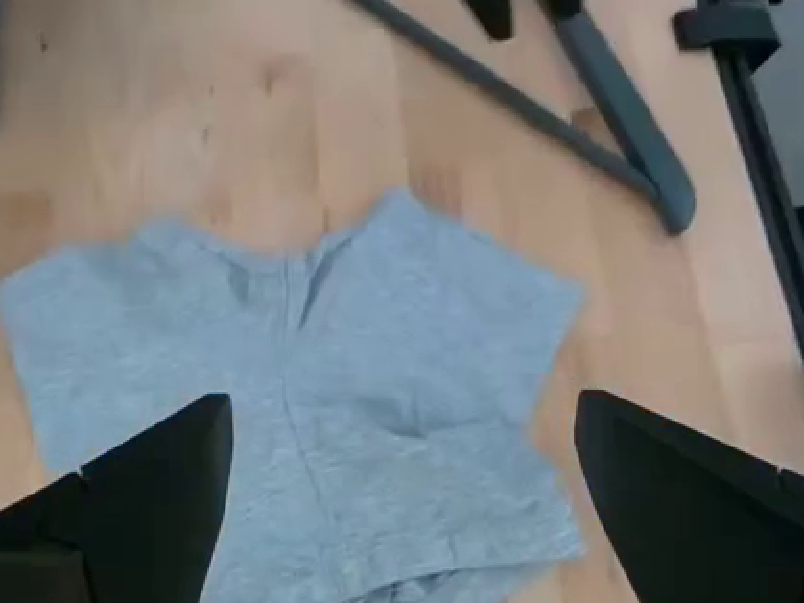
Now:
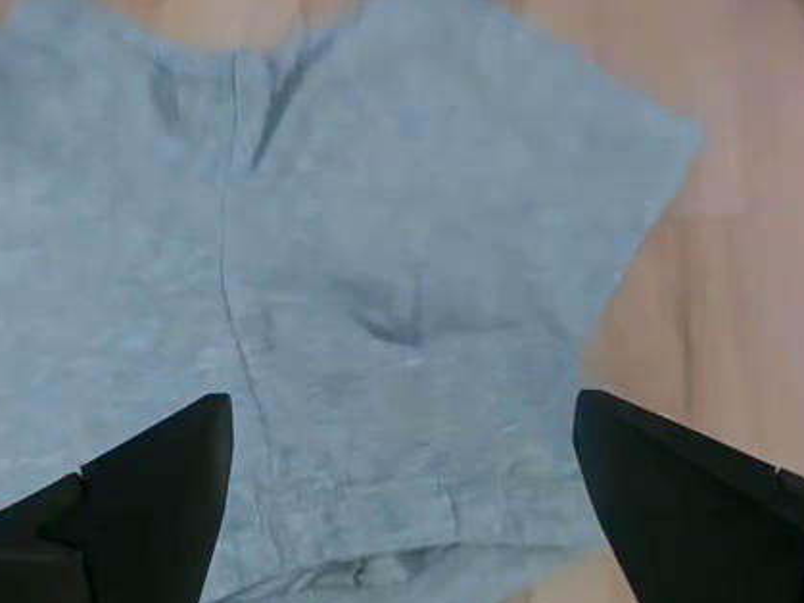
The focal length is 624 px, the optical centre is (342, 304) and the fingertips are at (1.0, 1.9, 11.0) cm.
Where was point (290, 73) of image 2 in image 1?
[319, 266]
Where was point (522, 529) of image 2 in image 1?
[499, 554]
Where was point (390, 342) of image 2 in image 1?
[401, 435]
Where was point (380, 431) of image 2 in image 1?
[400, 496]
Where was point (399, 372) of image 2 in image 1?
[408, 455]
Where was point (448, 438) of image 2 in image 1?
[444, 497]
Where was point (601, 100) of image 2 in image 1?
[518, 271]
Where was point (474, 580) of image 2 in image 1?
[470, 594]
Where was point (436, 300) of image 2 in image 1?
[427, 407]
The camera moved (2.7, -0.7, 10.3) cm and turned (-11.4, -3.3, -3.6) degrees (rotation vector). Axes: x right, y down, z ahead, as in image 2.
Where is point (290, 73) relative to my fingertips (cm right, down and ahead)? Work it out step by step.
Same point in image 1: (319, 266)
Lens distortion: small
Without the rotation = (319, 266) rotated by (11.4, 3.3, 3.6) degrees = (361, 138)
Disparity in x = 361 - 290 = 71 px
Pixels from centre = 361 - 342 = 19 px
Depth = (focal length * move right - pixels from centre * move ahead) / disparity = (624 * 2.7 - 19 * 10.3) / 71 = (1684.8 - 195.7) / 71 = 1489.1 / 71 = 21.0 cm
Right of the camera = (x - centre x) * depth / focal length = (290 - 342) * 21.0 / 624 = -1.8 cm
Down from the camera = (y - centre y) * depth / focal length = (73 - 304) * 21.0 / 624 = -7.8 cm
From the fingertips = (right, down, depth) - fingertips = (-1.8, -7.8, 21.0) - (1.0, 1.9, 11.0) = (-2.8, -9.7, 10.0) cm
Between the fingers? no
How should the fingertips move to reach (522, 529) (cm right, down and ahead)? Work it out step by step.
Same point in image 1: (499, 554)
Lens distortion: small
Without the rotation = (499, 554) rotated by (11.4, 3.3, 3.6) degrees = (516, 431)
Disparity in y = 431 - 529 = -98 px
Pixels from centre = 431 - 304 = 127 px
Depth = (focal length * move down - pixels from centre * move ahead) / disparity = (624 * (-0.7) - 127 * 10.3) / (-98) = (-436.8 - 1308.1) / (-98) = -1744.9 / (-98) = 17.8 cm
Right of the camera = (x - centre x) * depth / focal length = (522 - 342) * 17.8 / 624 = 5.1 cm
Down from the camera = (y - centre y) * depth / focal length = (529 - 304) * 17.8 / 624 = 6.4 cm
From the fingertips = (right, down, depth) - fingertips = (5.1, 6.4, 17.8) - (1.0, 1.9, 11.0) = (4.1, 4.5, 6.8) cm
Between the fingers? no
